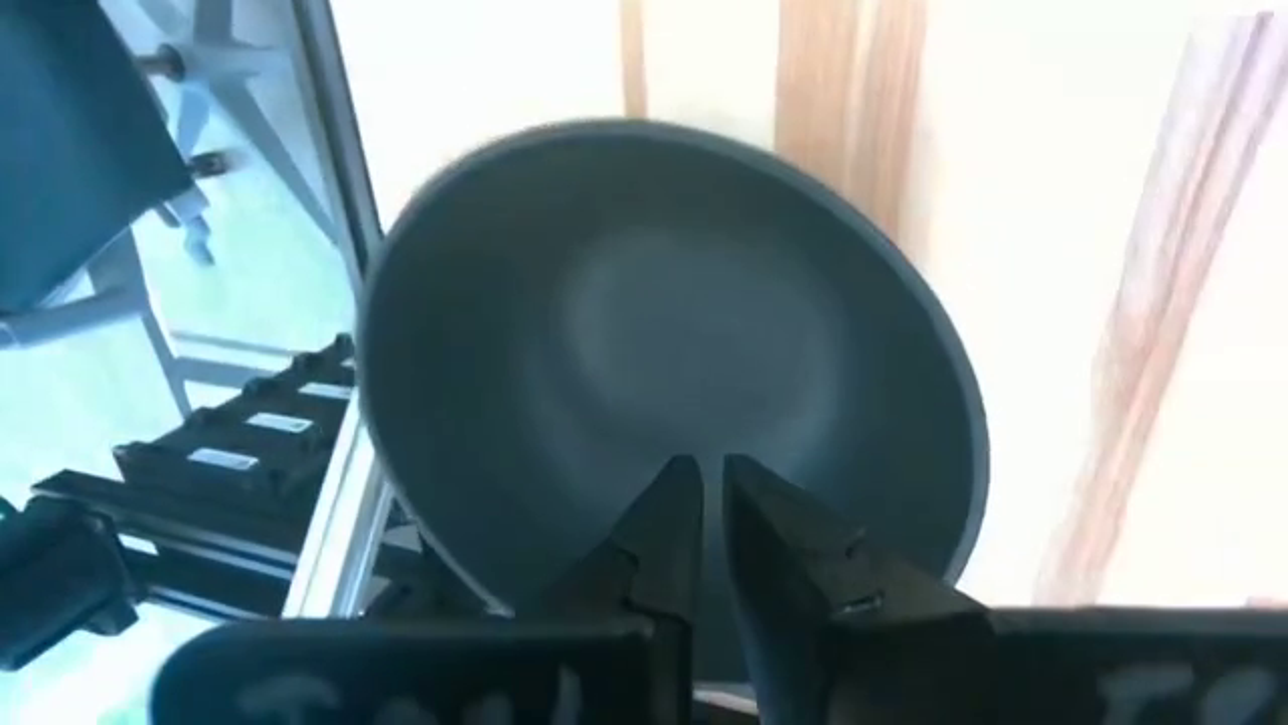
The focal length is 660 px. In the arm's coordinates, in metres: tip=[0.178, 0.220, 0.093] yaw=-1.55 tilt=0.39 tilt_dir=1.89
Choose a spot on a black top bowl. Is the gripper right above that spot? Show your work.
Black top bowl: pixel (640, 305)
Going straight down, the gripper lands at: (793, 315)
Offset right in the picture ≈ -0.044 m
Offset up in the picture ≈ -0.005 m
Picture right, in the arm's axes = (cos(yaw), sin(yaw)) = (cos(-1.55), sin(-1.55)) = (0.021, -1.000)
Picture up, in the arm's axes = (-sin(yaw), cos(yaw)) = (1.000, 0.021)
Move = offset right * picture right + offset up * picture up = -0.044 * (0.021, -1.000) + (-0.005) * (1.000, 0.021) = (-0.006, 0.044) m
New position = tip + move = (0.178, 0.220) + (-0.006, 0.044) = (0.172, 0.264) m
Length of the move = sqrt((-0.006)^2 + 0.044^2) = 0.044 m
Lined up (within 0.02 m)? 0.044 >= 0.02, so no
